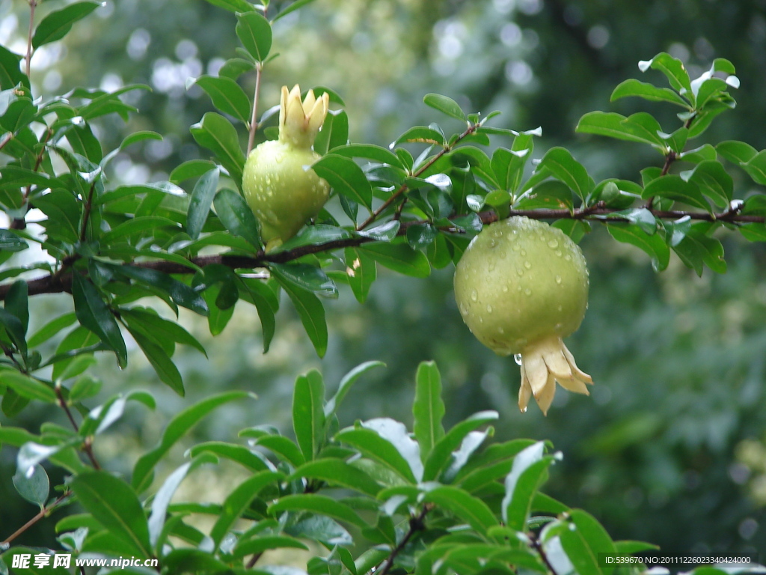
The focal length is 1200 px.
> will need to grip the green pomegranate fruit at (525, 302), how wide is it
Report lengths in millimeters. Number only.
58
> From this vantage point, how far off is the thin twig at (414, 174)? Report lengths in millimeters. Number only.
551
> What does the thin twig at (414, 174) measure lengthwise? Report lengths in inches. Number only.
2.9
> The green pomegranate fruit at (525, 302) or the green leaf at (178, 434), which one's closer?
green leaf
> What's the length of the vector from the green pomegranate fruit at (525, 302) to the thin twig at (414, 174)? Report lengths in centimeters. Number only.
7.8
